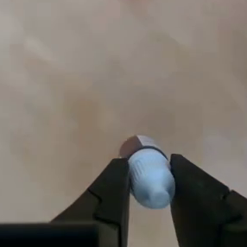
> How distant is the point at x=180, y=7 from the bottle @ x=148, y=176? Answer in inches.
3.6 inches
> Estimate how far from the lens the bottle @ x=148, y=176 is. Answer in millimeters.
90 millimeters
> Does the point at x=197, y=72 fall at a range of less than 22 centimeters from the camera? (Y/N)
Y
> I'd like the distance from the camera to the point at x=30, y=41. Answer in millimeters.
134 millimeters
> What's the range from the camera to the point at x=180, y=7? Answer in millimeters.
139 millimeters
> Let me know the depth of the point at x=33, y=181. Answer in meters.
0.140 meters
